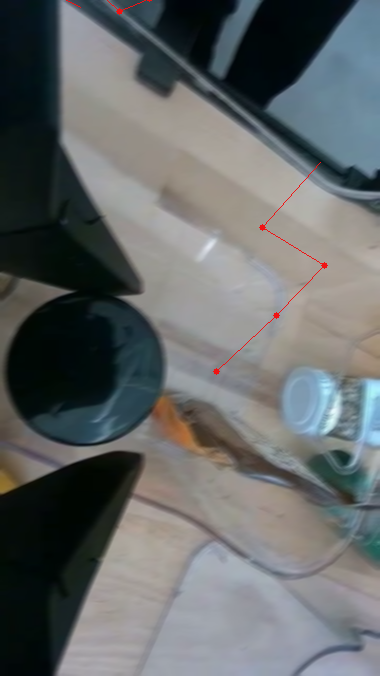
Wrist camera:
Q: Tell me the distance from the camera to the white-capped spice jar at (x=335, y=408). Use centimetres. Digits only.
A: 21.4
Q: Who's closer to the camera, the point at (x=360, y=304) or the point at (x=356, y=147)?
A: point at (x=360, y=304)
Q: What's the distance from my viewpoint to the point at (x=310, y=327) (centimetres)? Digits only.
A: 26.0
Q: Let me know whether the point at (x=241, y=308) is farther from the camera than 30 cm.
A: No.
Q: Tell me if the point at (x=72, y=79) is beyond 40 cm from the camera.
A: No.
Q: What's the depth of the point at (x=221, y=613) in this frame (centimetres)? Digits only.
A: 22.6
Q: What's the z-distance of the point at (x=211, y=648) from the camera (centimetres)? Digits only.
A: 22.3
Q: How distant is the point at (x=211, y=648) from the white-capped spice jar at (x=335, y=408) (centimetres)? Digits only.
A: 17.9
